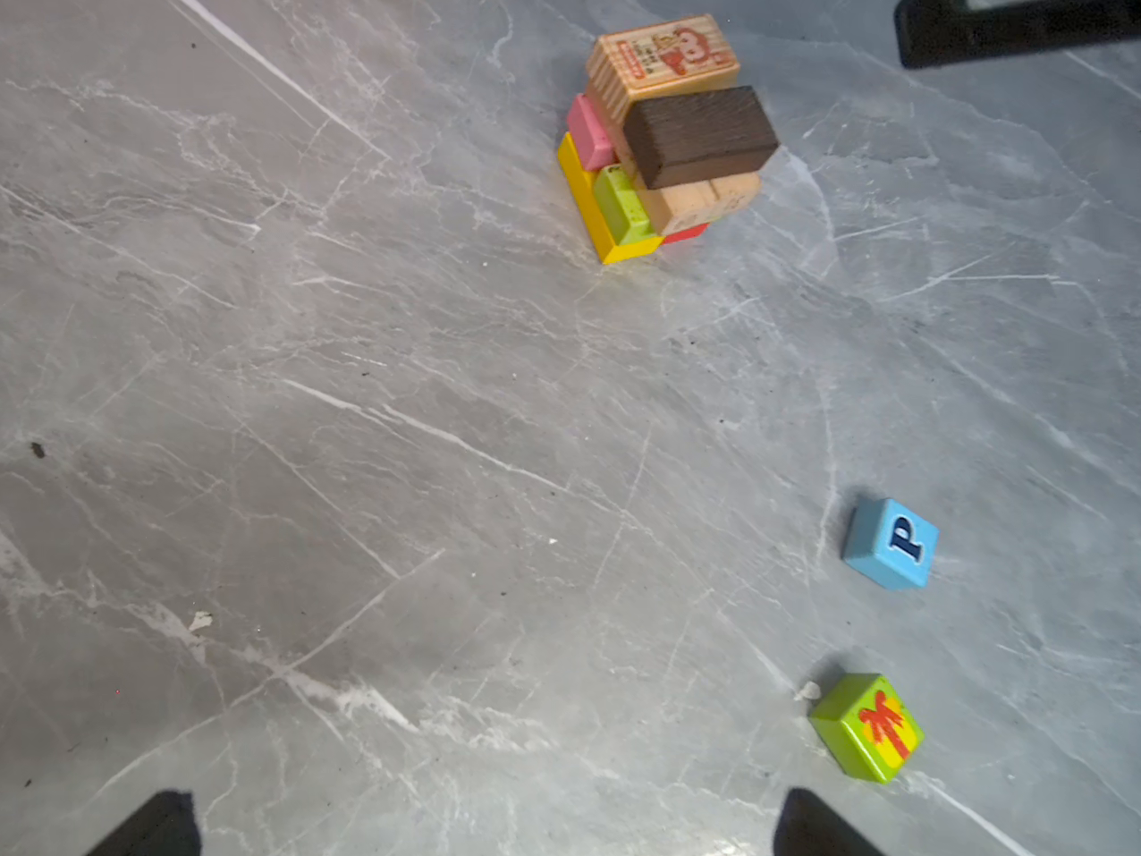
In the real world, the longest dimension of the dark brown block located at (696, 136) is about 6.3 centimetres.
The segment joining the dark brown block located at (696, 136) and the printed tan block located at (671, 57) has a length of 3.7 centimetres.
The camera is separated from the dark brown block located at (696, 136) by 24.5 centimetres.
